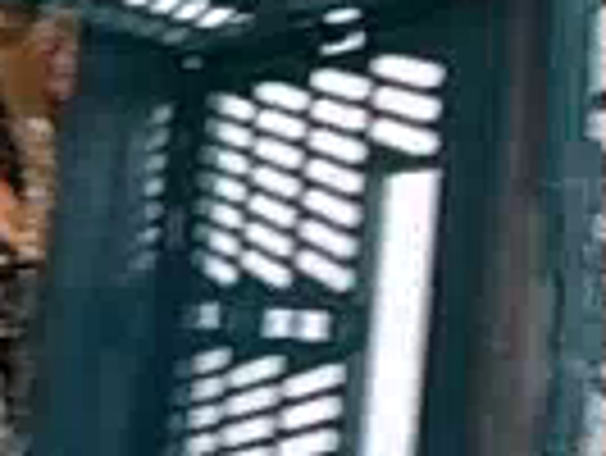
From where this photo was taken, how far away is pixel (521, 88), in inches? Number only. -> 10.8
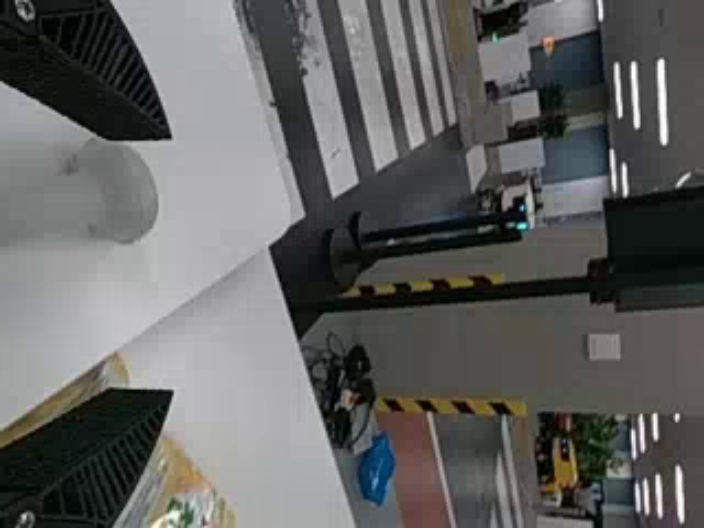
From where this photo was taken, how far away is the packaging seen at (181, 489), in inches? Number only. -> 15.1
